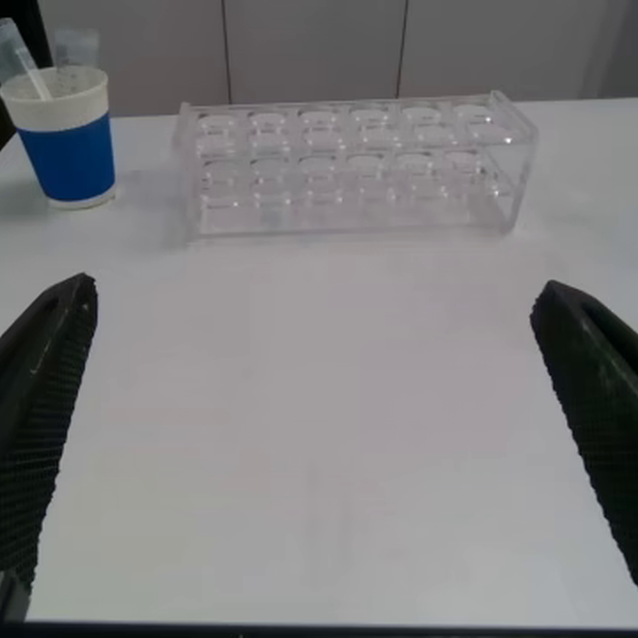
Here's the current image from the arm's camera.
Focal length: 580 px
Give me a length estimate for the blue-banded white cup.
1) 5.8 centimeters 2) 10.5 centimeters 3) 3.2 centimeters 4) 1.7 centimeters
=> 2) 10.5 centimeters
Could a parallel gripper set to 20 centimeters close around the blue-banded white cup?
1) Yes 2) No
=> 1) Yes
What is the depth value of the blue-banded white cup?
1) 40.6 centimeters 2) 88.1 centimeters 3) 18.7 centimeters
=> 1) 40.6 centimeters
